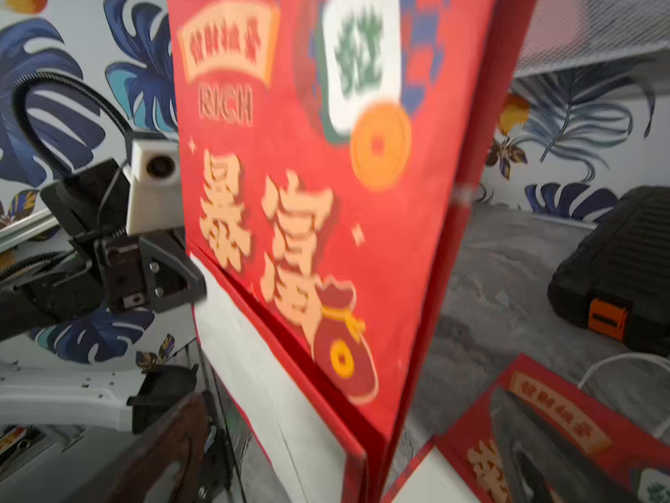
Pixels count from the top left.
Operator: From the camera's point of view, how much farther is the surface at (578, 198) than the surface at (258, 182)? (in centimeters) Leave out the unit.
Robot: 44.1
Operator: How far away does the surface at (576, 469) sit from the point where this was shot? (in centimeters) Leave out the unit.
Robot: 6.0
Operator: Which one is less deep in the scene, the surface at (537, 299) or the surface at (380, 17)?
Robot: surface at (380, 17)
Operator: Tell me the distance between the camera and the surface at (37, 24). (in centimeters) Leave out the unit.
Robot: 50.5
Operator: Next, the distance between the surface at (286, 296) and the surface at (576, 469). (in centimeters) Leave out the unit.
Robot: 10.9
